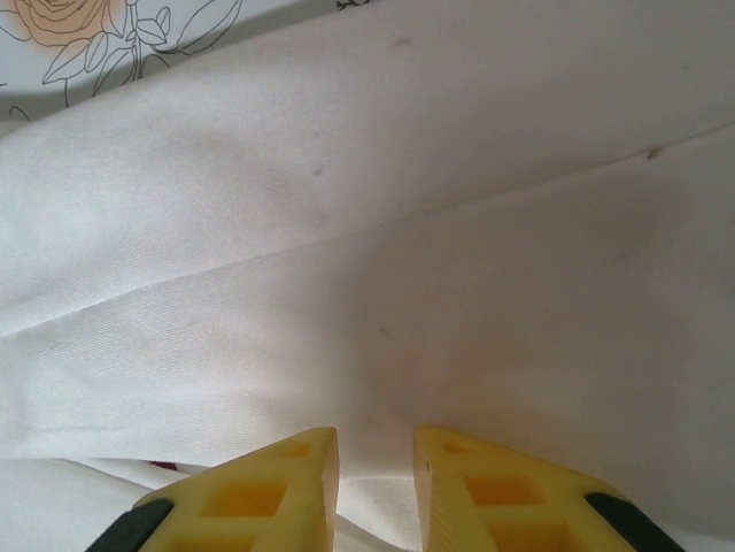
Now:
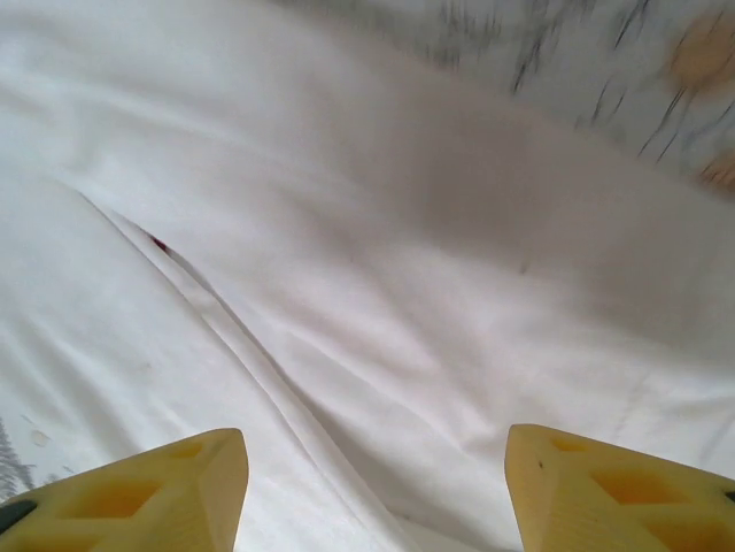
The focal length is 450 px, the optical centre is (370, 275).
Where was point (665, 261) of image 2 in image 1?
out of view
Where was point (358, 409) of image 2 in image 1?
out of view
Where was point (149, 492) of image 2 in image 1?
on the gripper
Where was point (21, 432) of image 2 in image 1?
out of view
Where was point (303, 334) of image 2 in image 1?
out of view
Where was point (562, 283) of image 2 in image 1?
out of view
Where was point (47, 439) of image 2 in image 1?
out of view
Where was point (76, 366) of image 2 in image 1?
out of view
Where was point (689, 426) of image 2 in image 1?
out of view
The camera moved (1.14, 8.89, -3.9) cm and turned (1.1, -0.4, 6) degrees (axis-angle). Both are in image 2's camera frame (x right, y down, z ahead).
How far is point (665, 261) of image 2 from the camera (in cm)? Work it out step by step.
Match in image 1: out of view, so can't triangulate
Depth ≈ 12.4 cm
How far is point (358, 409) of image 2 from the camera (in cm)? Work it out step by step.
Match in image 1: out of view, so can't triangulate
Depth ≈ 16.1 cm
